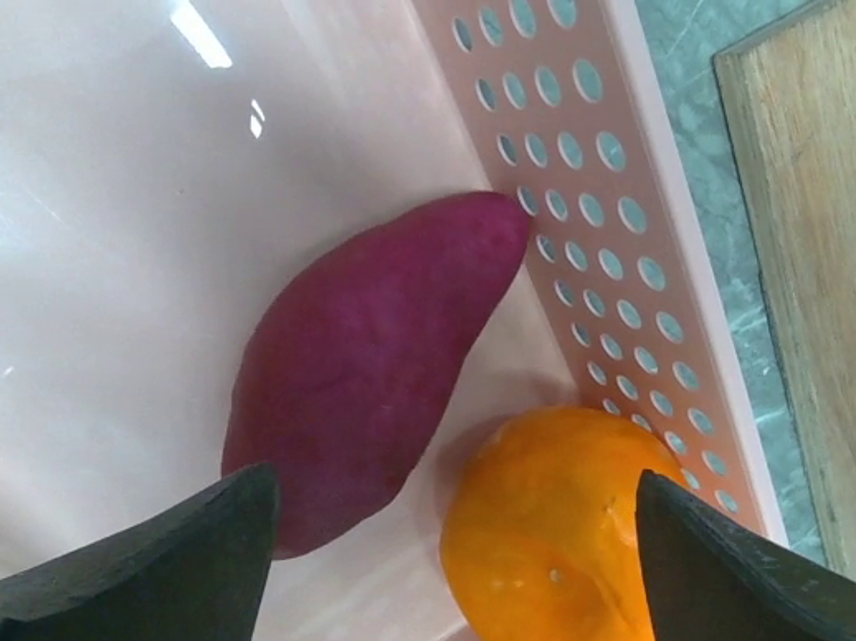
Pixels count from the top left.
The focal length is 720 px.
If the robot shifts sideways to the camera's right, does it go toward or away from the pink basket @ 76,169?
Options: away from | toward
away from
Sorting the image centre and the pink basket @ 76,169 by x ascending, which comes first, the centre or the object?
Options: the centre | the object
the object
